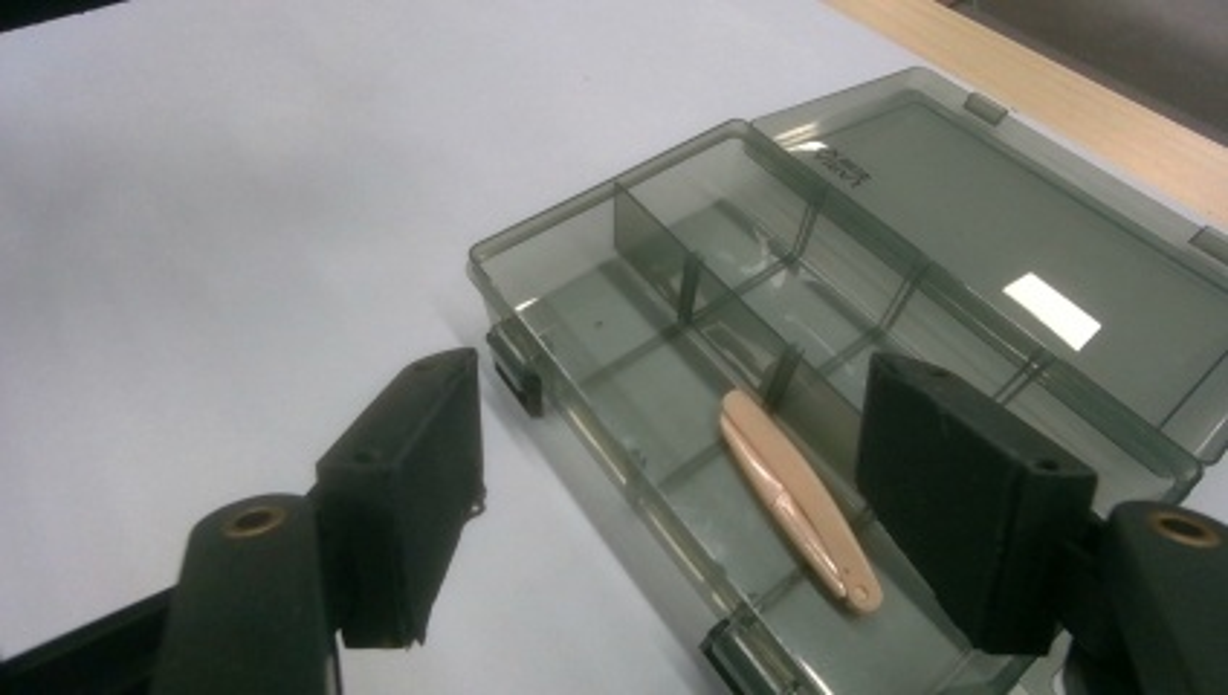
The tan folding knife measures 2 cm across.
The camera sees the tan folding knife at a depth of 20 cm.
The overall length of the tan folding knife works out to 8 cm.
